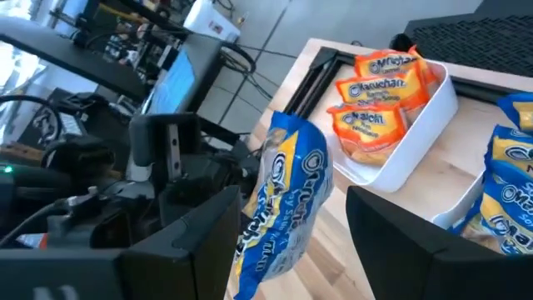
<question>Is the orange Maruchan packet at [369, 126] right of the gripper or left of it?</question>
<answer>right</answer>
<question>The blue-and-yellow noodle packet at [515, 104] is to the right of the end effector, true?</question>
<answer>yes</answer>
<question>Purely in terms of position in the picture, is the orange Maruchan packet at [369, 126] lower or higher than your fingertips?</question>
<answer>higher</answer>
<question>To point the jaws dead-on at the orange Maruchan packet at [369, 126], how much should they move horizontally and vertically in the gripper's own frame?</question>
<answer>right 13.5 centimeters, down 5.0 centimeters</answer>
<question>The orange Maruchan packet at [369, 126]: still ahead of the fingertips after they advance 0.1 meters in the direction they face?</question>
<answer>yes</answer>
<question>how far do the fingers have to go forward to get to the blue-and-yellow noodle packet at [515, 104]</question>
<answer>16.9 centimeters</answer>
